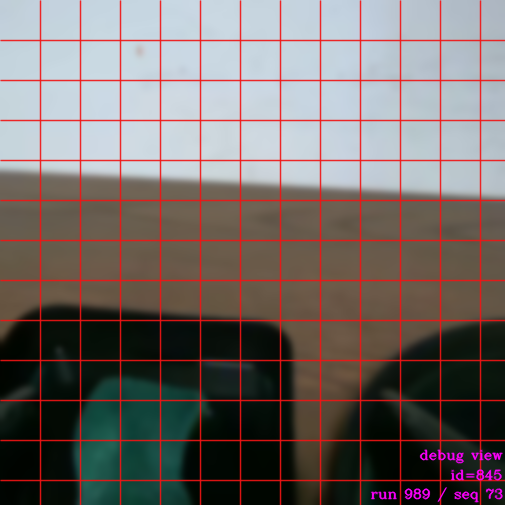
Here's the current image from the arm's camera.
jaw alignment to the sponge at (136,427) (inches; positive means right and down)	(-1.5, 4.8)
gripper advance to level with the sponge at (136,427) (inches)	4.3
